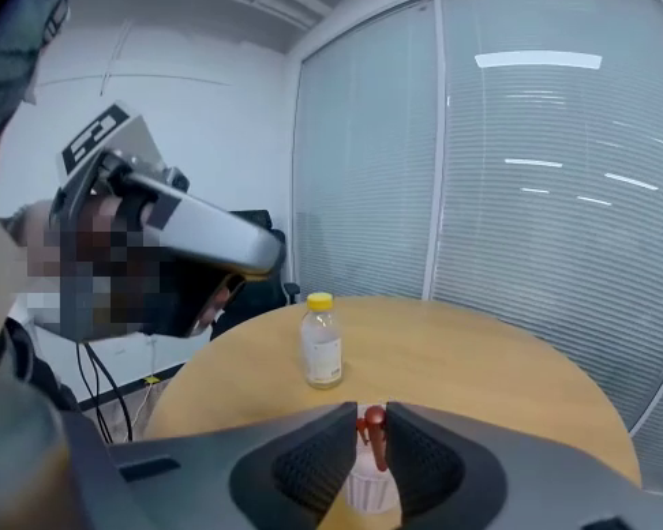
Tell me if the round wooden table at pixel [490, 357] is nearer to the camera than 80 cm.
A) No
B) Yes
B)

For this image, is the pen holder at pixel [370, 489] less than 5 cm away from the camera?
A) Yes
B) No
B)

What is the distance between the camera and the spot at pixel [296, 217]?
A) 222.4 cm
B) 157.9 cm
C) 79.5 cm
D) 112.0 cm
B)

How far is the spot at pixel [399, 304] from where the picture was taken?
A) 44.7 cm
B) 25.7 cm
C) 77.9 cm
C)

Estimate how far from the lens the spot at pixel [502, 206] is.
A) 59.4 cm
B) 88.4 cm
A)

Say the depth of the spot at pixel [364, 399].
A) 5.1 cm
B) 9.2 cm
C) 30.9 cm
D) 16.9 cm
C)

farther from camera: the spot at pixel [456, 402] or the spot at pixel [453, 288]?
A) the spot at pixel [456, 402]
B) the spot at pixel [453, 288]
B)

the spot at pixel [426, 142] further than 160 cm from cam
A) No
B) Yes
A)

